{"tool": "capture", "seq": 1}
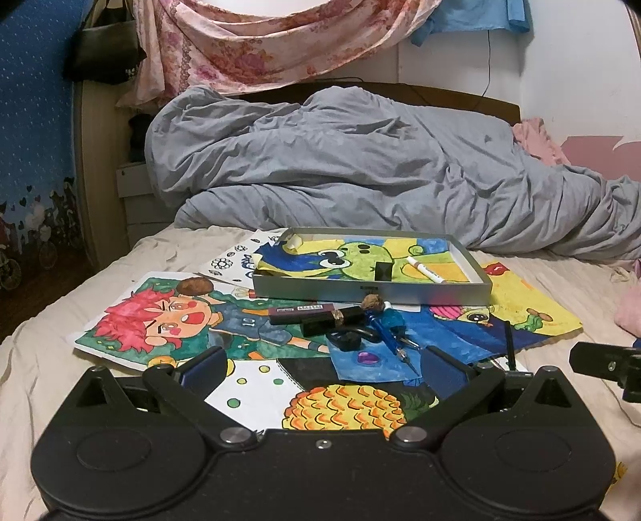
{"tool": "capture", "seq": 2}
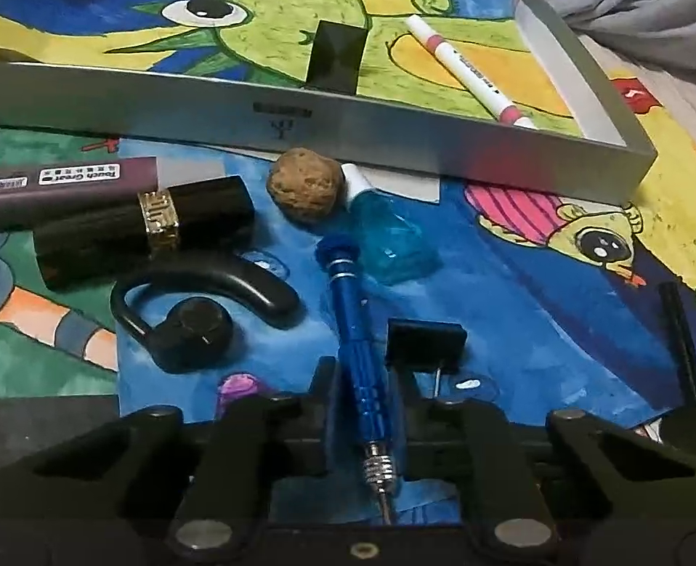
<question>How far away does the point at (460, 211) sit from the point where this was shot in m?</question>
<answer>0.234 m</answer>
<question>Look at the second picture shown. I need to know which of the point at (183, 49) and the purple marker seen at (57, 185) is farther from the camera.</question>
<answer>the point at (183, 49)</answer>
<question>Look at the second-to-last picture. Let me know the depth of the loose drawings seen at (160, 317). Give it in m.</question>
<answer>0.366 m</answer>
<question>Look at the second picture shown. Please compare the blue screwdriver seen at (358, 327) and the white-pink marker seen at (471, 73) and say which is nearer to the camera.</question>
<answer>the blue screwdriver</answer>
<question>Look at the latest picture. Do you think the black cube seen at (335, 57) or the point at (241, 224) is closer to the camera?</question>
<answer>the point at (241, 224)</answer>
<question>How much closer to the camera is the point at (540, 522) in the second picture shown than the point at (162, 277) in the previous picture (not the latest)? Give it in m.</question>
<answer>0.422 m</answer>
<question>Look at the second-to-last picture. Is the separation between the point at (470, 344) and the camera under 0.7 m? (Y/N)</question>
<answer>Y</answer>
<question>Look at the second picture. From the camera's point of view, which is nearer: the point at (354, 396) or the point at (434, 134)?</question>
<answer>the point at (354, 396)</answer>
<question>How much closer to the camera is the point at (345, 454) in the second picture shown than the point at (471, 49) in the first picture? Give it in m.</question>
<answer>0.950 m</answer>
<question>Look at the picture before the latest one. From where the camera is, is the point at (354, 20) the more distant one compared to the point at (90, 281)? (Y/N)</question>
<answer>Y</answer>
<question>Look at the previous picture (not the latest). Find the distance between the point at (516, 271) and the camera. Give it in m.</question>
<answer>0.509 m</answer>
